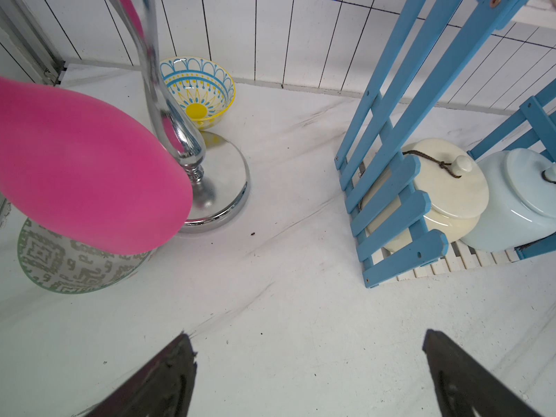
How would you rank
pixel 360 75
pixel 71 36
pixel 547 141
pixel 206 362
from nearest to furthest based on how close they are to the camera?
pixel 206 362
pixel 547 141
pixel 71 36
pixel 360 75

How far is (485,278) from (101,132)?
49.6 cm

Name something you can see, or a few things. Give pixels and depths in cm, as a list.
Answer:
- green-patterned cup (67, 259): 27.0 cm
- blue-and-yellow patterned bowl (196, 90): 39.7 cm
- pink goblet (67, 162): 12.4 cm

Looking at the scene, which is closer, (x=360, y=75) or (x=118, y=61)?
(x=118, y=61)

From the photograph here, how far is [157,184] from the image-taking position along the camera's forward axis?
0.533 ft

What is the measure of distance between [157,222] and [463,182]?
0.291 m

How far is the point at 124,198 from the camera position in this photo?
14.7 cm

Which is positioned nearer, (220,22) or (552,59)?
(220,22)

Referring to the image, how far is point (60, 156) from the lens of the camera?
121 mm

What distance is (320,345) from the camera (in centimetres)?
28.0

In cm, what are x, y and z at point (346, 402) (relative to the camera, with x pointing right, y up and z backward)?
(7.9, -20.8, -25.9)

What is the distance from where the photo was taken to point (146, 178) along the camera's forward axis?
154 mm

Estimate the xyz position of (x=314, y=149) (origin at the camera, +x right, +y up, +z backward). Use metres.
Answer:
(0.065, 0.095, -0.400)

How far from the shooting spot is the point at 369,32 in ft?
1.257

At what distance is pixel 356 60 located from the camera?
0.429 meters

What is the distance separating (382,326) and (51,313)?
37.4 centimetres

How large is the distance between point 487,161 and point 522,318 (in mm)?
245

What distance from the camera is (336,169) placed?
1.268 feet
